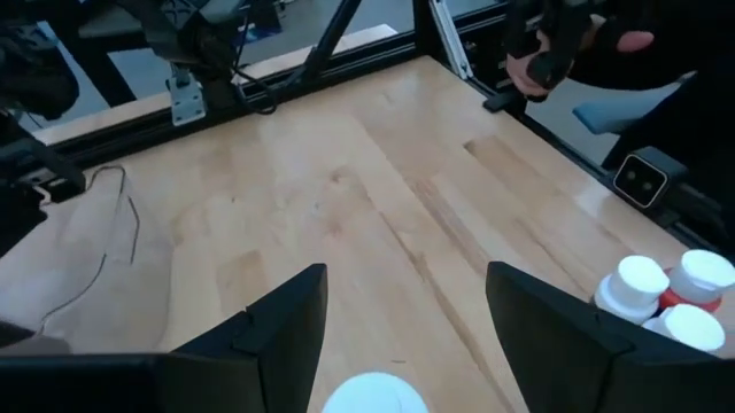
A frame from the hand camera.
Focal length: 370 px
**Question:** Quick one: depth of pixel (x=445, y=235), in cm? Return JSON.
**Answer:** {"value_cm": 38.5}

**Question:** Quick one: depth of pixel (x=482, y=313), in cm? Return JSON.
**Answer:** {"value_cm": 32.3}

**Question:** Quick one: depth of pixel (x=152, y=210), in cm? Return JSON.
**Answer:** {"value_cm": 46.9}

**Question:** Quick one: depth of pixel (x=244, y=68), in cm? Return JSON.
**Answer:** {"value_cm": 67.7}

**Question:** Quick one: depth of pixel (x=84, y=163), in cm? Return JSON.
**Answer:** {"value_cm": 54.7}

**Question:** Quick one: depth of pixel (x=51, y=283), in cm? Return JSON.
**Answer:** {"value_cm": 40.9}

